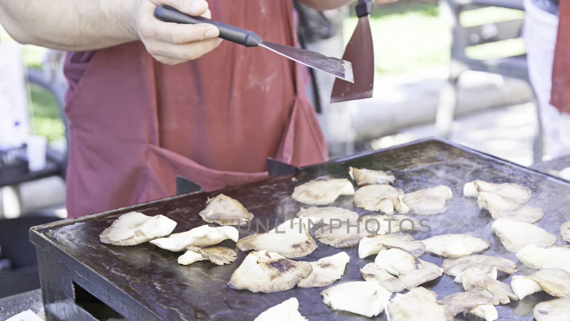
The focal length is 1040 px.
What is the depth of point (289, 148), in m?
1.418
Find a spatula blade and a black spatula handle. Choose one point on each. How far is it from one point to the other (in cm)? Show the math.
Spatula blade: pixel (314, 60), depth: about 118.5 cm
Black spatula handle: pixel (221, 26), depth: about 113.4 cm
Gap across the image: about 10.5 cm
Depth gap = 118.5 - 113.4 = 5.1 cm
Straight-line distance = sqrt(gap across the image^2 + depth gap^2) = sqrt(10.5^2 + 5.1^2) = 11.7 cm
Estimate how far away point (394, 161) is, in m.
1.385
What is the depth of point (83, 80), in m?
1.354
